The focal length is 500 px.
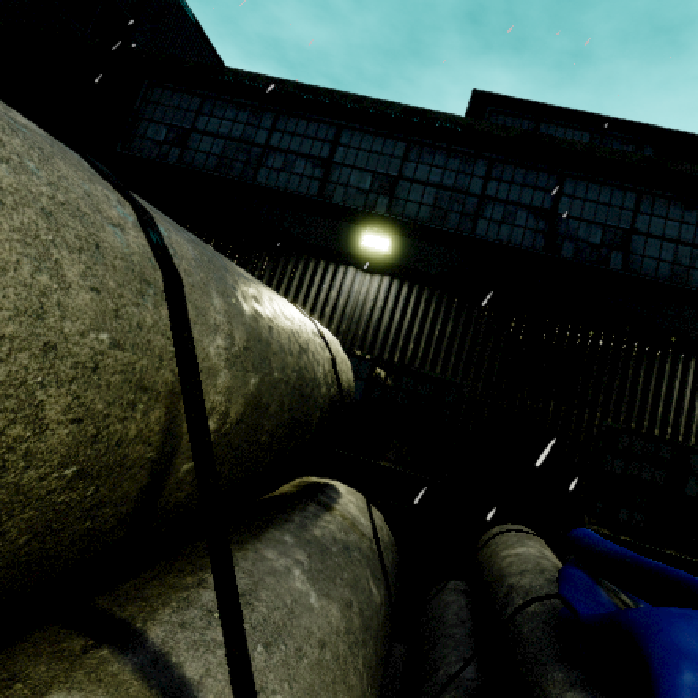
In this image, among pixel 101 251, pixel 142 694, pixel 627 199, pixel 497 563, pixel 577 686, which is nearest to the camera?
pixel 101 251

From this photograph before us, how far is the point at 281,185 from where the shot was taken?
8597 millimetres

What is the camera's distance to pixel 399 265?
26.1ft

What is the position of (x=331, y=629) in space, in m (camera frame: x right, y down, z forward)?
(-0.08, 1.59, 3.14)

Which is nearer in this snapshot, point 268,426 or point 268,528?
point 268,426

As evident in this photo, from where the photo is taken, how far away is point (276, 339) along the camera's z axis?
10.9 feet

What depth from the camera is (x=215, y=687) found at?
6.96 ft

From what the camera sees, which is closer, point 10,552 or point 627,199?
point 10,552

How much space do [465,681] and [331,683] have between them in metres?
2.44

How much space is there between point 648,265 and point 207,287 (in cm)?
739

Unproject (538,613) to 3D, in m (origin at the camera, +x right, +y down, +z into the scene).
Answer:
(1.55, 2.10, 4.22)

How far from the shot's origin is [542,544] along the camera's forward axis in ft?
20.9

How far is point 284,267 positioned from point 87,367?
691 cm

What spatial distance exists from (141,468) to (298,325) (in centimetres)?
242

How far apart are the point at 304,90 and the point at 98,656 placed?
334 inches

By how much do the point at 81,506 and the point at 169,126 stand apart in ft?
29.6

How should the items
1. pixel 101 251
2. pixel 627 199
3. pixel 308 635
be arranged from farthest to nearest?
pixel 627 199 > pixel 308 635 > pixel 101 251

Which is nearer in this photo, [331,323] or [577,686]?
[577,686]

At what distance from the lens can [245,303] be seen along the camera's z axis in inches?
116

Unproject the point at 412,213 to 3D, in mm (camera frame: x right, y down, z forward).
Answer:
(1066, -2302, 8148)

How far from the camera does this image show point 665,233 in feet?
24.3

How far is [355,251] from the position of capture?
8093mm

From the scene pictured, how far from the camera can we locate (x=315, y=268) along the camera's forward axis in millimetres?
8181
